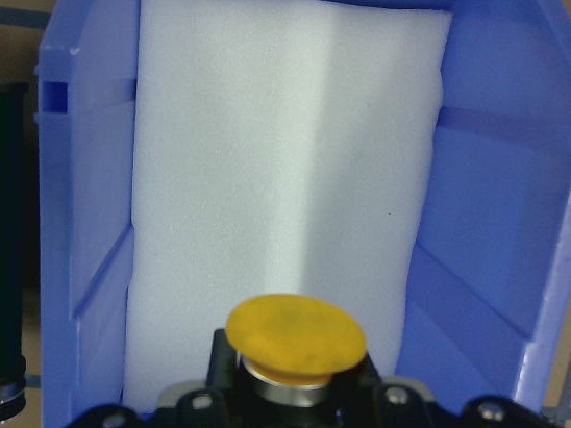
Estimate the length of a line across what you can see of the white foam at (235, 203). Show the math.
Real span ≈ 17.0 cm
Opposite edges: (134, 193), (417, 223)
Span in pixels = sqrt((417 - 134)^2 + (223 - 193)^2) = 285 px
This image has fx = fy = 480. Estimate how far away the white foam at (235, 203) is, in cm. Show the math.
Distance from the camera = focal length * real span / span in pixels = 480 * 17.0 / 285 = 28.6 cm
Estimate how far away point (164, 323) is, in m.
0.296
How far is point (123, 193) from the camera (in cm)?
25.5
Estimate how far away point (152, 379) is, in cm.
30.2
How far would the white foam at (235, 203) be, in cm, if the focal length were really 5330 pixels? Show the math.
Distance from the camera = focal length * real span / span in pixels = 5330 * 17.0 / 285 = 317.9 cm
